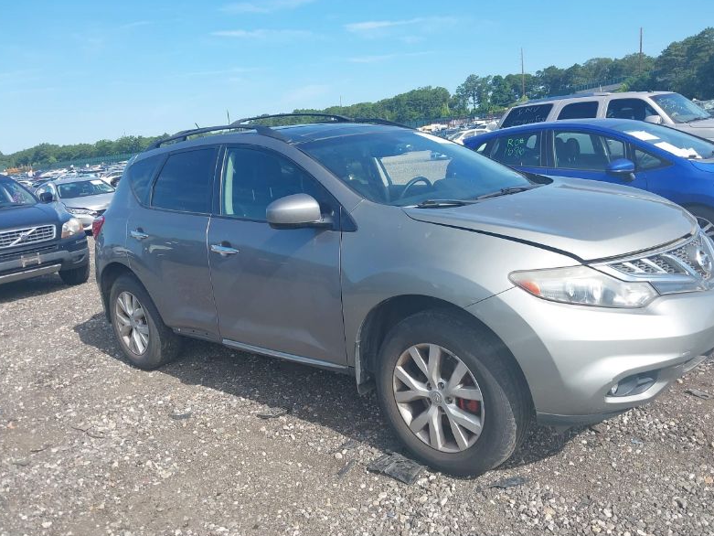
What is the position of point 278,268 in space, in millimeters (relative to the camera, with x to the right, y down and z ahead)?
(-468, 2, 3752)

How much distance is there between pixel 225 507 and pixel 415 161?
240 cm

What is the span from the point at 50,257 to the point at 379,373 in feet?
21.4

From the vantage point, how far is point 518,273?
2829 millimetres

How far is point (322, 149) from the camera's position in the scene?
12.9ft

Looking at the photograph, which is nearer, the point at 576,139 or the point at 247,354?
the point at 247,354

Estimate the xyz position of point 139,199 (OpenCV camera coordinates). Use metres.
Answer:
(-1.73, -0.54, 5.01)

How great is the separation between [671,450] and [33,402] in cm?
434

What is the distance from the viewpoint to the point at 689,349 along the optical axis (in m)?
2.80

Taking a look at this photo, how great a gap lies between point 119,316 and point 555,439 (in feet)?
11.9

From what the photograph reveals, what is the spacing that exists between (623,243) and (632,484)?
1158 mm

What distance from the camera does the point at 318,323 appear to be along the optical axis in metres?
3.61

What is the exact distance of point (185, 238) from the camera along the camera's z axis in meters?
4.40

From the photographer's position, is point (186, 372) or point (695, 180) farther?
point (695, 180)

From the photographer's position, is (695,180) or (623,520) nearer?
(623,520)

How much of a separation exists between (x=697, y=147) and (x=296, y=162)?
5238 millimetres

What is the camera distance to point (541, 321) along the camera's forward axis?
274 cm

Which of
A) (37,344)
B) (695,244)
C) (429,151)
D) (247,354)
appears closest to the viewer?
(695,244)

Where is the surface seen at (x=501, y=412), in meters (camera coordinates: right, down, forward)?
(0.67, 0.66, 2.91)

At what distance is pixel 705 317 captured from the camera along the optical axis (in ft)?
9.39

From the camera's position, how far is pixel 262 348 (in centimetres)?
405

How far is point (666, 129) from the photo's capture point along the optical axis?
7308mm

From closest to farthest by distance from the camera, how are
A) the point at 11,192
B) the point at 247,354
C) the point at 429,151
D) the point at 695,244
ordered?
the point at 695,244
the point at 429,151
the point at 247,354
the point at 11,192
